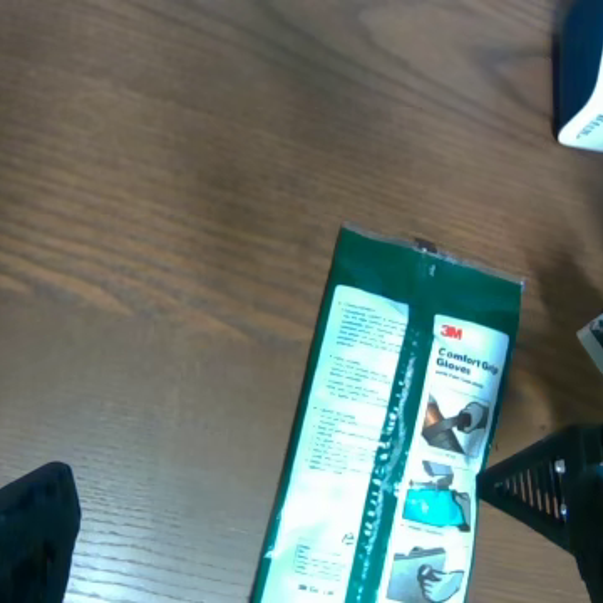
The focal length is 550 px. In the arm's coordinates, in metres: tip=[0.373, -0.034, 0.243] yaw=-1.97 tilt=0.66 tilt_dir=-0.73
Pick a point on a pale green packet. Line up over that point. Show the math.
Pale green packet: pixel (372, 521)
Going straight down, the gripper lands at: (215, 420)
Error right in the picture ~ 0.099 m
Error up in the picture ~ -0.061 m
Picture right, in the arm's axes = (cos(yaw), sin(yaw)) = (cos(-1.97), sin(-1.97)) = (-0.389, -0.921)
Picture up, in the arm's axes = (-sin(yaw), cos(yaw)) = (0.921, -0.389)
Move = error right * picture right + error up * picture up = 0.099 * (-0.389, -0.921) + (-0.061) * (0.921, -0.389) = (-0.095, -0.067) m
Goal = tip + move = (0.373, -0.034) + (-0.095, -0.067) = (0.278, -0.101) m
Length of the move = sqrt((-0.095)**2 + (-0.067)**2) = 0.116 m
Already lined up (within 0.02 m)? 0.116 >= 0.02, so no
